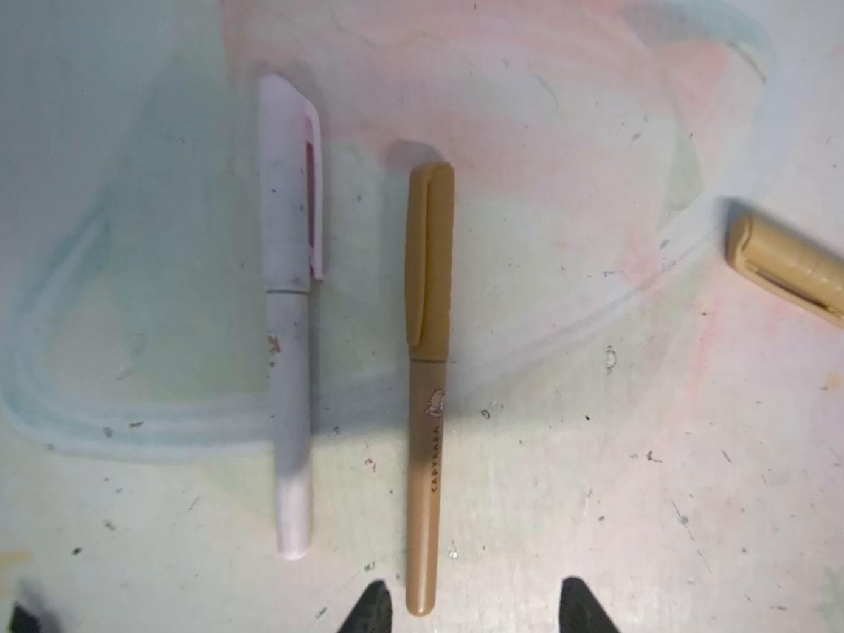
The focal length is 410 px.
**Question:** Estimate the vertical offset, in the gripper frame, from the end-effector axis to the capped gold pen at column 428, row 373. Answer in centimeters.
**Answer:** up 2.5 cm

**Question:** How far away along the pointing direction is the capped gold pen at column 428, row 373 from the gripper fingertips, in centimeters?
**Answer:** 5.6 cm

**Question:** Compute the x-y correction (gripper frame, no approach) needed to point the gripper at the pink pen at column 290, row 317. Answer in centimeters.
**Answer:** left 5.4 cm / up 4.3 cm

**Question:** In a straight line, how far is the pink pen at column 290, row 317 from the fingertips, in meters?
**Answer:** 0.089 m

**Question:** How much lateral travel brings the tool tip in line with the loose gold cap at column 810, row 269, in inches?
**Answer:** right 4.5 in

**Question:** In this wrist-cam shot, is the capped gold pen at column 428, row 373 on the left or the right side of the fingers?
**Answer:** left

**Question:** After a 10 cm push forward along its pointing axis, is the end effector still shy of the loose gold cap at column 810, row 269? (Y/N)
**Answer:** N

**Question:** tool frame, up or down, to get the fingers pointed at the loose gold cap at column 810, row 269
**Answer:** up

